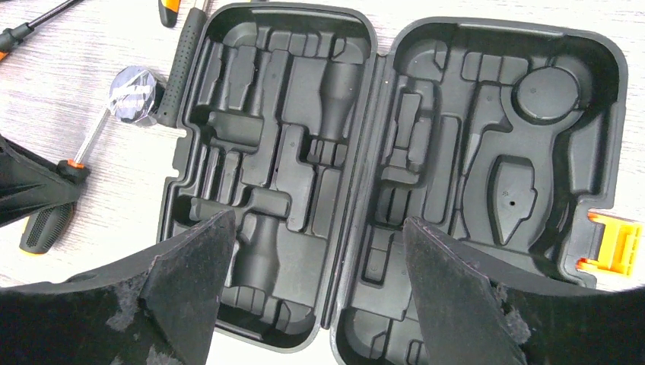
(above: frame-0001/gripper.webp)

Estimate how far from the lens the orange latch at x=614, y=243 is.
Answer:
Roughly 21.7 centimeters
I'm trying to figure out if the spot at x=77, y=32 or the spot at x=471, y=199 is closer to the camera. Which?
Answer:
The spot at x=471, y=199
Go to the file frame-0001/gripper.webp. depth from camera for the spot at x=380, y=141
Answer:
Roughly 22.6 centimeters
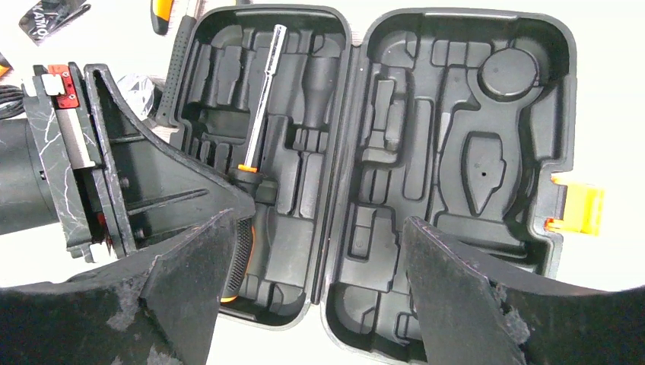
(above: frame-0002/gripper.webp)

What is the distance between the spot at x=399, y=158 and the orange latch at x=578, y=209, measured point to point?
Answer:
Roughly 12.8 centimeters
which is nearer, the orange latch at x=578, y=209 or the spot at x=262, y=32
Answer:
The orange latch at x=578, y=209
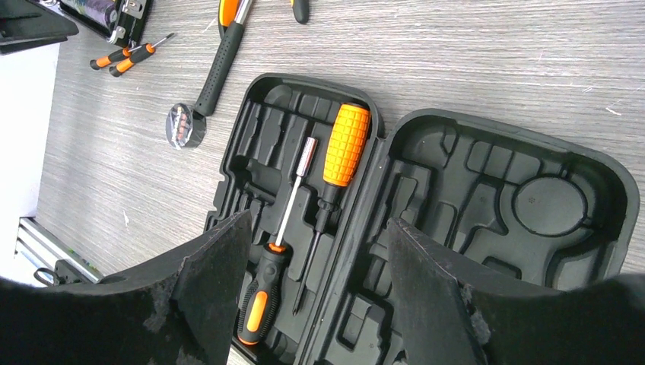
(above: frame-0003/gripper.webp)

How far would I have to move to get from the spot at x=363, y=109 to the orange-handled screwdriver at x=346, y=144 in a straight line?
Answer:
Roughly 3.0 centimeters
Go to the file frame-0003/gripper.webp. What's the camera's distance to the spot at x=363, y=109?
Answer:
Roughly 24.8 centimeters
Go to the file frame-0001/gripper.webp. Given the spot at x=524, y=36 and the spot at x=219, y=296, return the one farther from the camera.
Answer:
The spot at x=524, y=36
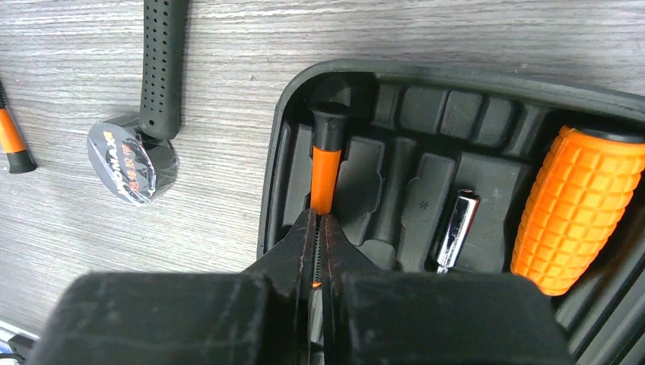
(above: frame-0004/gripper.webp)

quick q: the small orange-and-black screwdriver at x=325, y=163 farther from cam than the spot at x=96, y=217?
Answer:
No
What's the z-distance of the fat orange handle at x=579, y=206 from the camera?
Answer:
Roughly 10.6 centimeters
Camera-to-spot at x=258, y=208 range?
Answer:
Roughly 19.8 centimeters
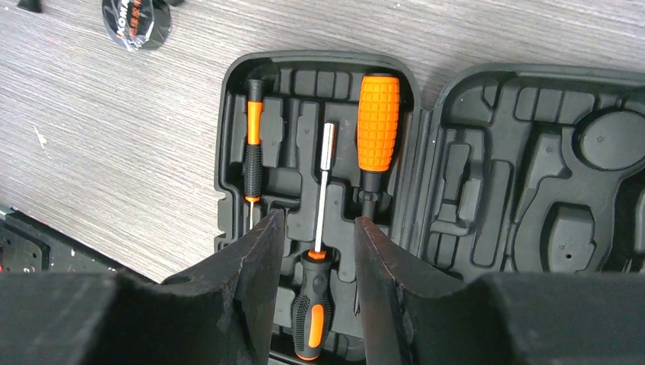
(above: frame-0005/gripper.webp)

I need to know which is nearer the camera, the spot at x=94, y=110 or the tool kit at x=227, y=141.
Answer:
The tool kit at x=227, y=141
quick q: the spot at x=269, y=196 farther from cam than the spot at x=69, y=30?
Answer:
No
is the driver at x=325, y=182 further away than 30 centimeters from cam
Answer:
No
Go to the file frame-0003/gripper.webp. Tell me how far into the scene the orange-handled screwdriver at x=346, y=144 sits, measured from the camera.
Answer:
Roughly 25.0 centimeters
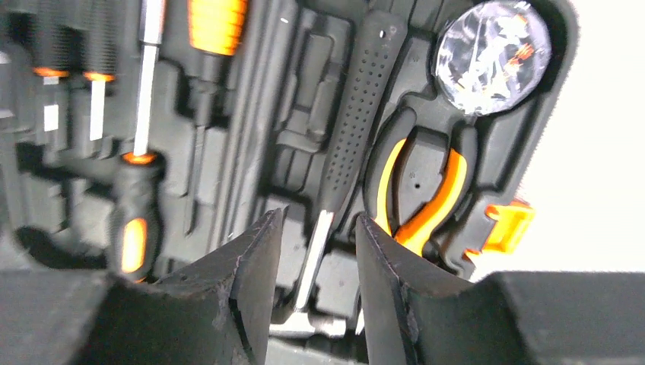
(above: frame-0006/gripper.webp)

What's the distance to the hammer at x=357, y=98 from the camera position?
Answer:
Roughly 18.0 centimeters
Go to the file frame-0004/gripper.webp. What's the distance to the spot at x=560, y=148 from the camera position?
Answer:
Roughly 10.9 centimeters
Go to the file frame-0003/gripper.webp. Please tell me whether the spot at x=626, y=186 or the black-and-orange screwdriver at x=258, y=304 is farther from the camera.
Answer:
The black-and-orange screwdriver at x=258, y=304
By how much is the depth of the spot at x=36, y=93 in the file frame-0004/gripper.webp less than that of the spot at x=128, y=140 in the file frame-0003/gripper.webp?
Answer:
25.0 centimeters
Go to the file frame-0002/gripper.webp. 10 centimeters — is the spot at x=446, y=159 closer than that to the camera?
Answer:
No
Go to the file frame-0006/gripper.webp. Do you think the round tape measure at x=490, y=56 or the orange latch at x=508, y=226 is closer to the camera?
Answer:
The round tape measure
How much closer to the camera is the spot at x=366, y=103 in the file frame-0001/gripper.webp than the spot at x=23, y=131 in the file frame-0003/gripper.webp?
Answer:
40.3 centimeters
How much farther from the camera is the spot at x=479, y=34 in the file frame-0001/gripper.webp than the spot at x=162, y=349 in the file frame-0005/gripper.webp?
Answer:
17.5 centimeters
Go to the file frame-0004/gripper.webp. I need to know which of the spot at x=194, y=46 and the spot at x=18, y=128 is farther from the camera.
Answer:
The spot at x=18, y=128
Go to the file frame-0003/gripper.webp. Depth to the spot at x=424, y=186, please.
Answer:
Roughly 23.2 centimeters
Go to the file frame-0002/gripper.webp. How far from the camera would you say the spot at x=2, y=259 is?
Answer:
Roughly 36.1 centimeters
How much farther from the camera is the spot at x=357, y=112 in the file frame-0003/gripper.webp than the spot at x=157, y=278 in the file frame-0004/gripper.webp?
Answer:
21.4 centimeters
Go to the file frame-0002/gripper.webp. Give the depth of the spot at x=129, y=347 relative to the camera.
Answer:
Roughly 7.0 centimeters
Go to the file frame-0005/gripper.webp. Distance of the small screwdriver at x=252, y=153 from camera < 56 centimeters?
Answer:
Yes
